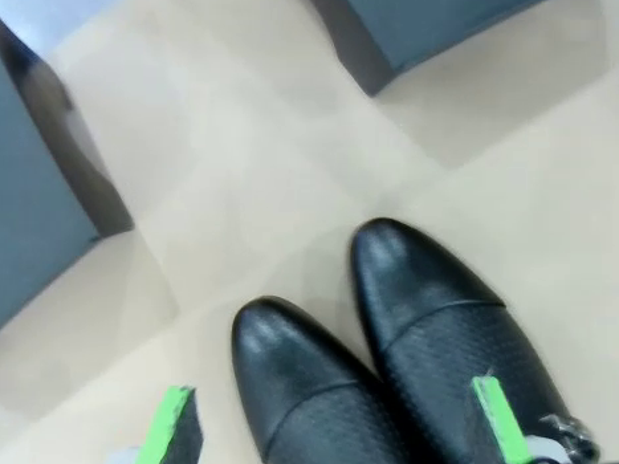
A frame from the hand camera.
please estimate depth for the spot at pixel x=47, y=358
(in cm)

Approximately 30.5 centimeters

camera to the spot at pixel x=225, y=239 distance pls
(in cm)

Approximately 30.4 centimeters

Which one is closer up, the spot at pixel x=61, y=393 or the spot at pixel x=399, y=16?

The spot at pixel x=399, y=16

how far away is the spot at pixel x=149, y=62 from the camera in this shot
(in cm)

Approximately 33.3 centimeters

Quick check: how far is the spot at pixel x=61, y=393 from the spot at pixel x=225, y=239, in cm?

Approximately 16.6 centimeters

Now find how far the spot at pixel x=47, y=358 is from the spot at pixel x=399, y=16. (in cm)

Approximately 32.3 centimeters

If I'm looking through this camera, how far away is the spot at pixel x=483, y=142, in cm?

Approximately 29.6 centimeters

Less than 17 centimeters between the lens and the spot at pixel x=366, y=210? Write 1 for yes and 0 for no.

0

